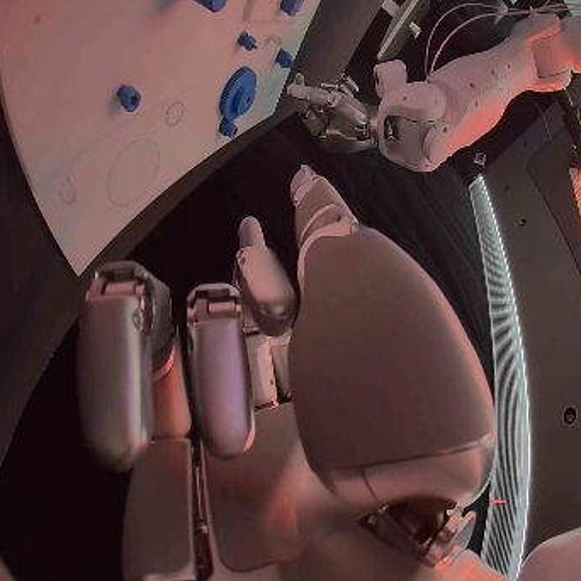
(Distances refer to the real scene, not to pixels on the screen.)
> Distance, pixel x=182, y=89 to pixel x=498, y=192? Round it.
269 centimeters
> pixel x=491, y=362 further than 300 centimeters from cam
no
> Who is nearer to the camera, pixel x=473, y=165 or pixel x=500, y=389?
pixel x=500, y=389
> What's the range from the camera to pixel x=505, y=330? Round it.
106 centimeters
> How far is pixel x=498, y=192 from where the picture was taken? Round it.
160 centimeters
> Measure the straight-line distance from pixel x=491, y=362 to pixel x=500, y=389. Round it.
19 centimeters
